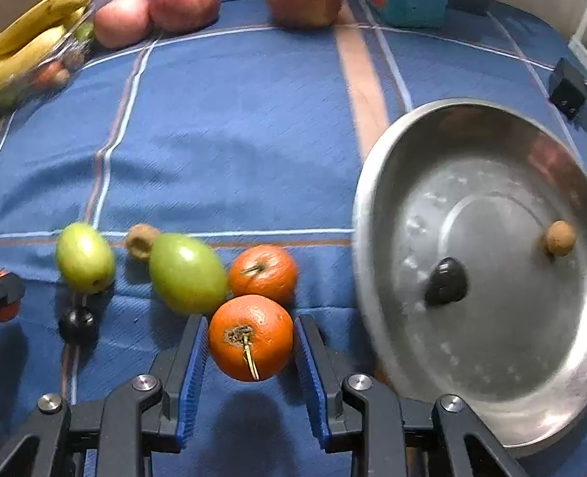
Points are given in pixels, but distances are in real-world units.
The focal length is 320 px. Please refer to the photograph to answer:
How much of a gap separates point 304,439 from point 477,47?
0.388m

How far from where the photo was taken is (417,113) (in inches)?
7.08

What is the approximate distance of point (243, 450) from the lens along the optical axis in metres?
0.144

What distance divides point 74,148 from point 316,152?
20.9 centimetres

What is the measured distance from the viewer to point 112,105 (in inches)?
9.36

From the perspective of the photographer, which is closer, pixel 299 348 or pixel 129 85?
pixel 299 348

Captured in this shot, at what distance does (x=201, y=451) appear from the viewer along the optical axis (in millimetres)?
143

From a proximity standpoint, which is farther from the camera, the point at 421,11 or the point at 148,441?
the point at 421,11

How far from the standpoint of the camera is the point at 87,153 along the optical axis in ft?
0.695

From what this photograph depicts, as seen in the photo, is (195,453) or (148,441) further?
(195,453)

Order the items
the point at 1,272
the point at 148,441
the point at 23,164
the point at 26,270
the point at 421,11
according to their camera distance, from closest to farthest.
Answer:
the point at 148,441 < the point at 1,272 < the point at 26,270 < the point at 23,164 < the point at 421,11

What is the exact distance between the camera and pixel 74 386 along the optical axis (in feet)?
0.506

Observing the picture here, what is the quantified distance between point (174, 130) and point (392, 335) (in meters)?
0.204

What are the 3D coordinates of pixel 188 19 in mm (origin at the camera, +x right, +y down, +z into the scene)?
(-98, -225, 252)

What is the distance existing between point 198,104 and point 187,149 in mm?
46

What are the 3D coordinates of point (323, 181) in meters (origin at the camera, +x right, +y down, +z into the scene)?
(0.019, -0.036, 0.196)

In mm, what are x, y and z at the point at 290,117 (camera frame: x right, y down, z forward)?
(-1, -86, 214)

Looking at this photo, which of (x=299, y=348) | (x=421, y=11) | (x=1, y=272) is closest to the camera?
(x=299, y=348)

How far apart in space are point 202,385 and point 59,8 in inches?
15.37

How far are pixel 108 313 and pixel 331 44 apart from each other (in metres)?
0.282

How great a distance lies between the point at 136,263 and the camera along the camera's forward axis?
184mm

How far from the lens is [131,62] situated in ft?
0.848

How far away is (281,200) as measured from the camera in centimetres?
19.3
